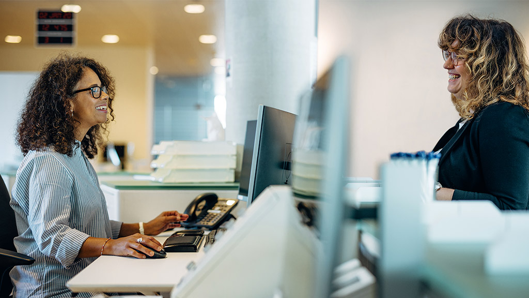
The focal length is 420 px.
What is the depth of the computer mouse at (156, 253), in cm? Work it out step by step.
Edge pixels: (136, 250), (166, 255)
Actual size across the line of sight ≈ 10.5 cm
Size in pixels = √((166 − 136)² + (255 − 250)²) = 30 px
Depth = focal length × actual size ÷ size in pixels = 420 × 10.5 ÷ 30 = 147.0 cm
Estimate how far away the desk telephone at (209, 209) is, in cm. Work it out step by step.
Edge pixels: (180, 224), (238, 199)
Actual size across the line of sight ≈ 30.7 cm
Size in pixels = √((238 − 180)² + (224 − 199)²) = 63 px
Depth = focal length × actual size ÷ size in pixels = 420 × 30.7 ÷ 63 = 204.7 cm
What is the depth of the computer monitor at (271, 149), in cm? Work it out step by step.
Edge pixels: (262, 105), (250, 205)
Actual size across the line of sight ≈ 33.7 cm
Size in pixels = √((262 − 250)² + (205 − 105)²) = 101 px
Depth = focal length × actual size ÷ size in pixels = 420 × 33.7 ÷ 101 = 140.1 cm
